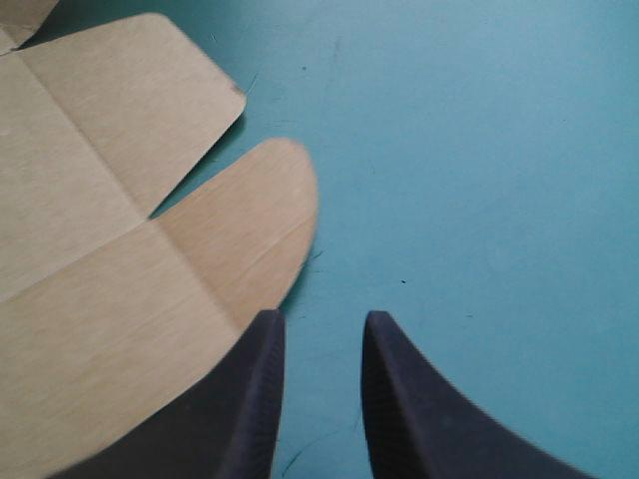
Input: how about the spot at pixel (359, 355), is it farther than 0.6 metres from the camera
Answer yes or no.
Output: no
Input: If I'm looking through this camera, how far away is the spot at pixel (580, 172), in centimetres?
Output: 32.1 centimetres
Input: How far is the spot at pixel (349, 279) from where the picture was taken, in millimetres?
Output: 267 millimetres
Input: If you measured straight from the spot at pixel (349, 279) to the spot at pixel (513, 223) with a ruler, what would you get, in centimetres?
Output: 10.8 centimetres
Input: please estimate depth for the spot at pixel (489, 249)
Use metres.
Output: 0.284 metres
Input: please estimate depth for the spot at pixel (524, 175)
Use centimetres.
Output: 31.7 centimetres
